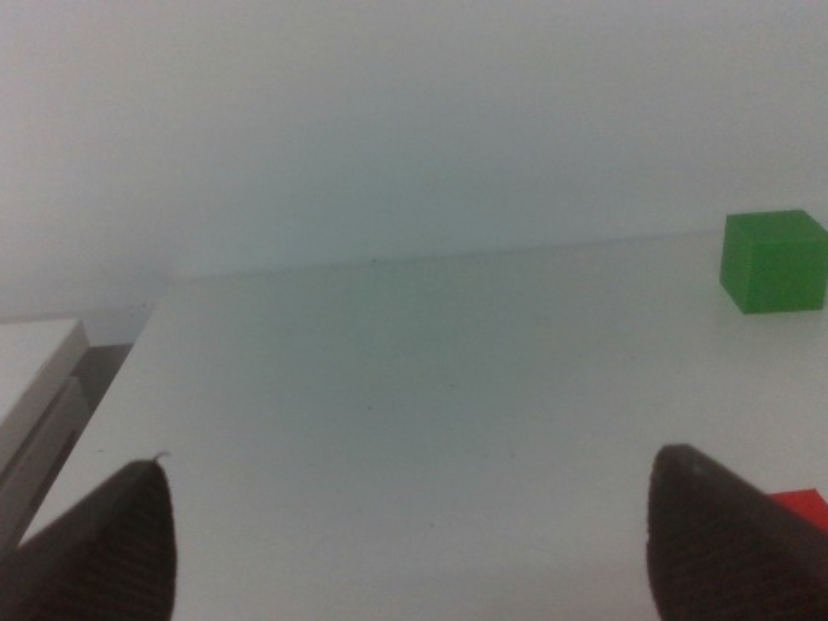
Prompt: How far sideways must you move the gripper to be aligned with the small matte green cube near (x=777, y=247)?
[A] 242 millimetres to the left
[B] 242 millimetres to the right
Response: B

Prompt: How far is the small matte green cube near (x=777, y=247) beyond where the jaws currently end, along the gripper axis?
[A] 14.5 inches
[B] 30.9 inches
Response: A

